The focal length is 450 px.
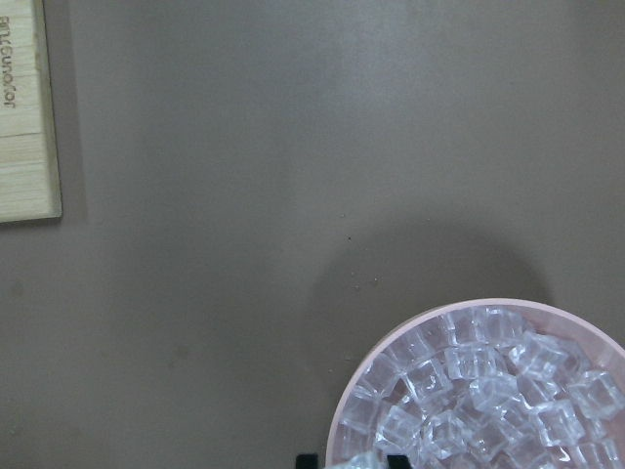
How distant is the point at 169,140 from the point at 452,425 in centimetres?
29.9

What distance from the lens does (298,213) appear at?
0.359 meters

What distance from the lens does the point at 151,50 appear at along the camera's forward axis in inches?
14.20

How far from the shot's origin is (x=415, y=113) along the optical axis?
0.355 m

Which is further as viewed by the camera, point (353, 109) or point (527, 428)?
point (353, 109)

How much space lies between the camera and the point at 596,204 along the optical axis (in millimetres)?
352

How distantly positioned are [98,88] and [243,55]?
4.74 inches

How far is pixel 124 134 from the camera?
363mm

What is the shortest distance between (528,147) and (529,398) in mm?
186

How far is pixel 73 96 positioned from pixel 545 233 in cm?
39.1

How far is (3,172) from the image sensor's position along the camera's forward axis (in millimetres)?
349

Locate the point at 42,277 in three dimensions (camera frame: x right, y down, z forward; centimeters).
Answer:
(-22.1, 3.6, 36.7)

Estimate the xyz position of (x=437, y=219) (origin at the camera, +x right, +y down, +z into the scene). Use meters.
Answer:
(0.097, -0.011, 0.356)

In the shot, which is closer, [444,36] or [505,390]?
[505,390]

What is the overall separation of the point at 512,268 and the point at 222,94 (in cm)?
26.7

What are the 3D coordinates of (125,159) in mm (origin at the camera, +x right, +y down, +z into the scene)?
(-151, -59, 363)

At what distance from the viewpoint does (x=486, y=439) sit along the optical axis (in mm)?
310

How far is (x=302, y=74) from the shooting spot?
0.357 metres

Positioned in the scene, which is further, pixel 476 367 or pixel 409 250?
pixel 409 250

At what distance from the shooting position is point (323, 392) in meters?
0.361

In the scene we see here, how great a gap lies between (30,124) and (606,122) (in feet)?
1.464
